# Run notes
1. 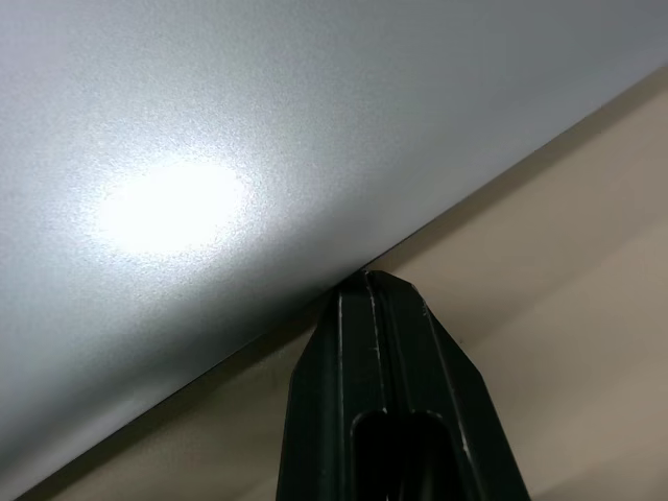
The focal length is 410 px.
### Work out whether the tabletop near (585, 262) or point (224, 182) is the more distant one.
the tabletop near (585, 262)

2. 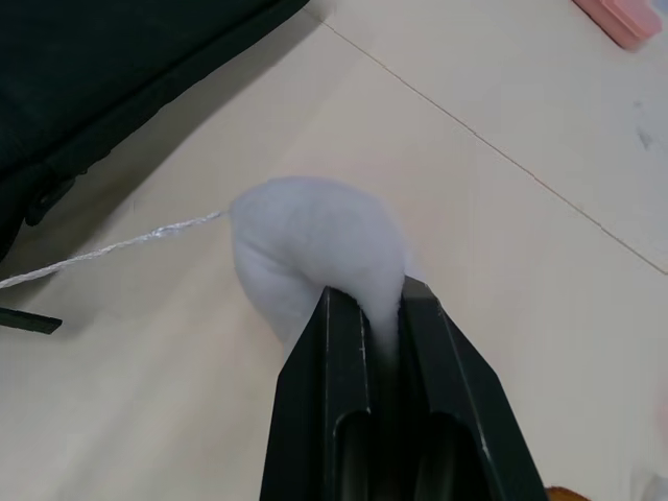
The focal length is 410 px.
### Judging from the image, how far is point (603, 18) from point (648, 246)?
approximately 0.26 m

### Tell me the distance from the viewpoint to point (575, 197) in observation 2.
approximately 0.25 m

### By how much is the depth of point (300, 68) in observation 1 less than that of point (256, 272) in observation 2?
0.03 m

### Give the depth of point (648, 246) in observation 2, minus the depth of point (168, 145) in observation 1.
0.18 m

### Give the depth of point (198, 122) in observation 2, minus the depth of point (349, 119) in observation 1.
0.10 m

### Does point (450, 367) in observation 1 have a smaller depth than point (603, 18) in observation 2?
yes

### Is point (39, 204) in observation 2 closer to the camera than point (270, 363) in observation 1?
no

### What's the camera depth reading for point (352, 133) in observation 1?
approximately 0.08 m

